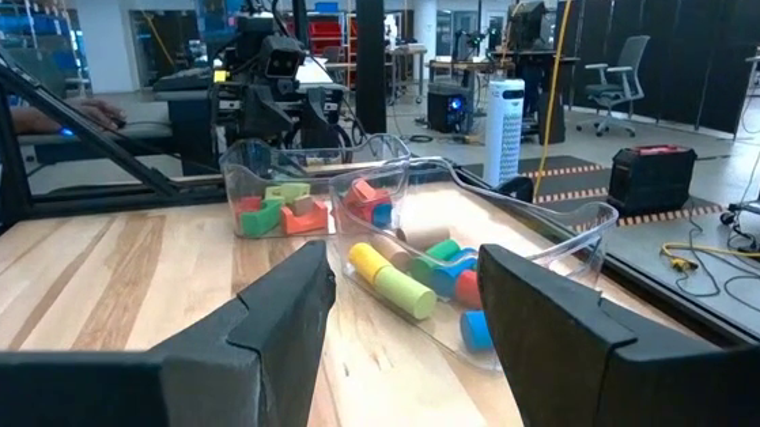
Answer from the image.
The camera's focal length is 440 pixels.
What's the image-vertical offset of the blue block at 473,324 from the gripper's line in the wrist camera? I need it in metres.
down by 0.181 meters
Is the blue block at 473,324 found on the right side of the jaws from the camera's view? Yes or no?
yes
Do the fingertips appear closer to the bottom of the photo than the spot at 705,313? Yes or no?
no
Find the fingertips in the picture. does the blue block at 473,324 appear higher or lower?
lower
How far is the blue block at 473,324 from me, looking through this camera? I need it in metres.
0.364 meters
